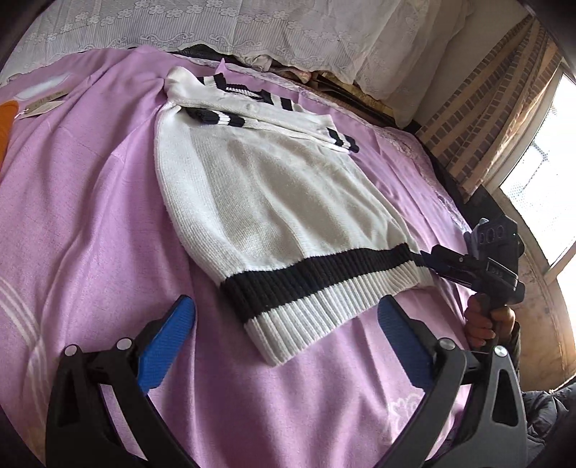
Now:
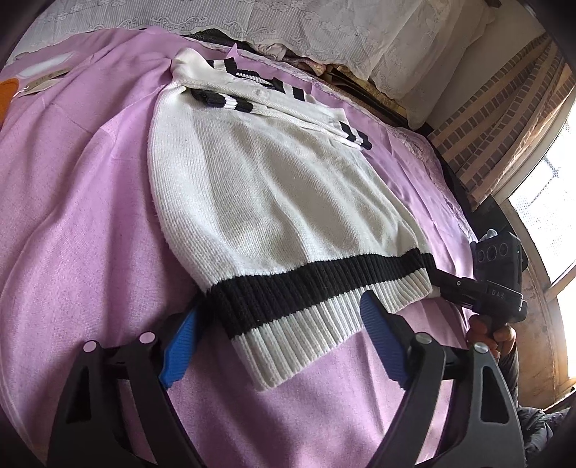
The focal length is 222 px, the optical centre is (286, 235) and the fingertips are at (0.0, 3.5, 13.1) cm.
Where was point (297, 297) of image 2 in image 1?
[297, 287]
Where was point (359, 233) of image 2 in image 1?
[349, 231]
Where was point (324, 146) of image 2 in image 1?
[313, 153]
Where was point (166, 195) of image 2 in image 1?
[179, 205]
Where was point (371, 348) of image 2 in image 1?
[368, 330]
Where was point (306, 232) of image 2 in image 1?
[301, 232]
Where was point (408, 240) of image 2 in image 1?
[397, 235]
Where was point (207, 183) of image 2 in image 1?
[210, 196]
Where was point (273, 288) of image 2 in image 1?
[276, 280]
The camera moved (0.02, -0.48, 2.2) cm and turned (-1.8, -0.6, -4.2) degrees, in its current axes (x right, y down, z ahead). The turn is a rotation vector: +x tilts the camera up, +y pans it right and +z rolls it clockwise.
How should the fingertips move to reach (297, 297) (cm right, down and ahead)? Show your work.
In image 1: (297, 287)
Lens distortion: small
Without the rotation = (297, 287) rotated by (1.8, 0.6, 4.2) degrees = (296, 280)
Shift in y = 280 - 297 = -17 px
Pixels from centre = 280 - 235 = 45 px
Depth = (focal length × move down - pixels from centre × move ahead) / shift = (222 × (-0.48) - 45 × 2.2) / (-17) = (-106.56 - 99) / (-17) = -205.56 / (-17) = 12.1 cm
Right of the camera = (x - centre x) × depth / focal length = (297 - 286) × 12.1 / 222 = 0.6 cm
Down from the camera = (y - centre y) × depth / focal length = (297 - 235) × 12.1 / 222 = 3.4 cm
Offset = (right, down, depth) - fingertips = (0.6, 3.4, 12.1) - (0.0, 3.5, 13.1) = (0.6, -0.1, -1.0) cm
Between the fingers? yes
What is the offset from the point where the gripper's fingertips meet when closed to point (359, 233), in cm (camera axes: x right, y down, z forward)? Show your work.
In image 1: (349, 231)
Lens distortion: small
Without the rotation = (349, 231) rotated by (1.8, 0.6, 4.2) degrees = (352, 229)
Shift in x = 352 - 359 = -7 px, too small to triangulate
Estimated depth ≈ 17.8 cm
Right of the camera ≈ 6.0 cm
Down from the camera ≈ -0.2 cm
Offset = (right, down, depth) - fingertips = (6.0, -0.2, 17.8) - (0.0, 3.5, 13.1) = (6.0, -3.7, 4.7) cm
Between the fingers? no
